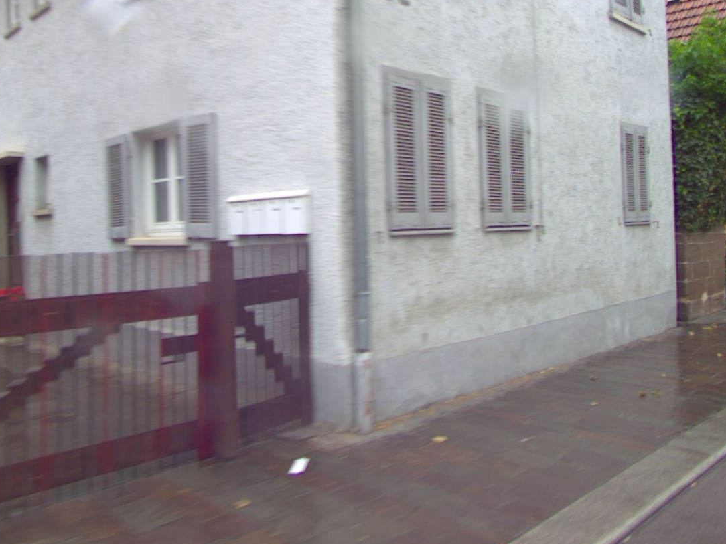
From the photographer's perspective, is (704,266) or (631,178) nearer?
(631,178)

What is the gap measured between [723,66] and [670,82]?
3.81ft

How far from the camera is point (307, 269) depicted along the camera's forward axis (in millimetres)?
4888

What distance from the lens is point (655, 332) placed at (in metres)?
9.36

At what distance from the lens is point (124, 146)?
264 inches

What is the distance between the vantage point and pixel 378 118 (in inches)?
198

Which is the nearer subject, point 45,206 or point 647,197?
point 45,206

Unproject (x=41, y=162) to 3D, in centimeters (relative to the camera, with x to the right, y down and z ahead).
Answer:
(-442, -143, 851)

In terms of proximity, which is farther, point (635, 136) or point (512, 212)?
point (635, 136)

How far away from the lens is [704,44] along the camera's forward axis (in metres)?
10.7

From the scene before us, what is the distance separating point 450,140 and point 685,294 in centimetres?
671

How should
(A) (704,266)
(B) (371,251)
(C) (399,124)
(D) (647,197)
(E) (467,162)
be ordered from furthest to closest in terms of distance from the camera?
1. (A) (704,266)
2. (D) (647,197)
3. (E) (467,162)
4. (C) (399,124)
5. (B) (371,251)

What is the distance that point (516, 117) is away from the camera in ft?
21.7

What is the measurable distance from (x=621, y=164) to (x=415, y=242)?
428 centimetres

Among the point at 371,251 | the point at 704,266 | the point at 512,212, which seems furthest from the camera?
the point at 704,266

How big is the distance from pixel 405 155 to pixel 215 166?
165cm

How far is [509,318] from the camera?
256 inches

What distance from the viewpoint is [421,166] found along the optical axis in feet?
17.9

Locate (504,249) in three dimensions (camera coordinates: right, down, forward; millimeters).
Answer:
(1284, -209, 6489)

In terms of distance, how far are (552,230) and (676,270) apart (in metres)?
3.82

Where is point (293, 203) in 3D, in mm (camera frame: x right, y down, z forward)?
(-524, -491, 4971)

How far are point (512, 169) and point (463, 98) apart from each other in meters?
0.96

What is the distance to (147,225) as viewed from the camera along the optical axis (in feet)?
22.5
